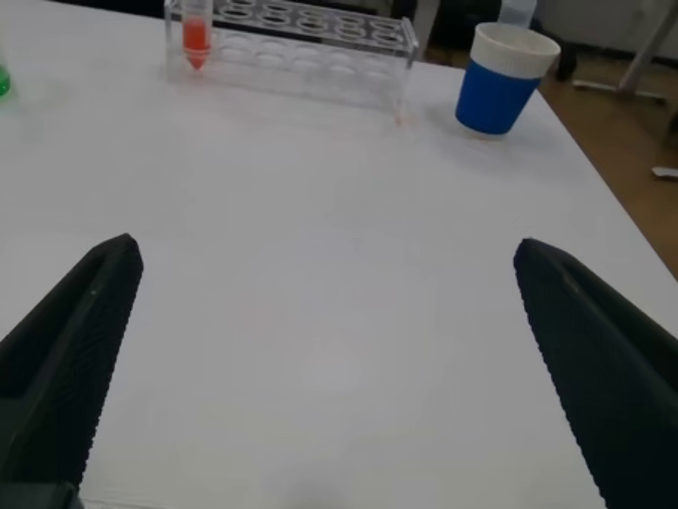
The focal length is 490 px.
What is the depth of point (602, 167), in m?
2.064
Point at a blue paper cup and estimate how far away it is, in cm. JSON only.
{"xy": [512, 52], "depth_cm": 43.0}
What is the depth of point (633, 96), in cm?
274.0
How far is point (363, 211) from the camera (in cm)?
38.0
